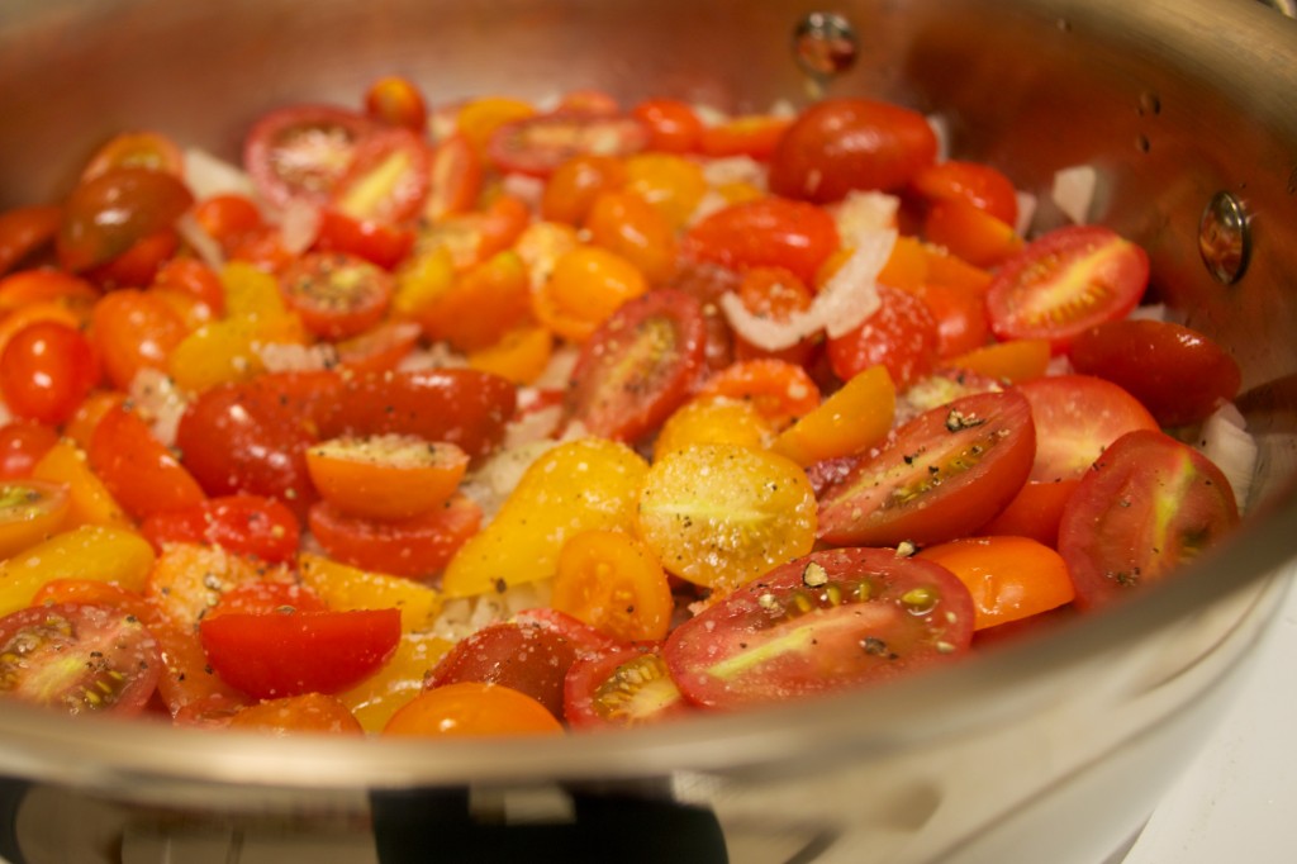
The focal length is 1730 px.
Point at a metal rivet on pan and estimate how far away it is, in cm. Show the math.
Location: (1225, 237)
Endpoints: (1222, 193), (1227, 284)
Size in the image = √((1227 − 1222)² + (284 − 193)²) = 91 px
Physical size ≈ 1.4 cm
Depth = focal length × physical size / size in the image = 1730 × 1.4 / 91 = 26.6 cm
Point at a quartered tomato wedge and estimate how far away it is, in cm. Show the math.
Location: (821, 630)
Endpoints: (668, 663), (969, 596)
Size in the image = √((969 − 668)² + (663 − 596)²) = 308 px
Physical size ≈ 3.8 cm
Depth = focal length × physical size / size in the image = 1730 × 3.8 / 308 = 21.3 cm
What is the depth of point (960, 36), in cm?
32.0
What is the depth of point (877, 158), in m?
0.311
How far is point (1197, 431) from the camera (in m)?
0.263
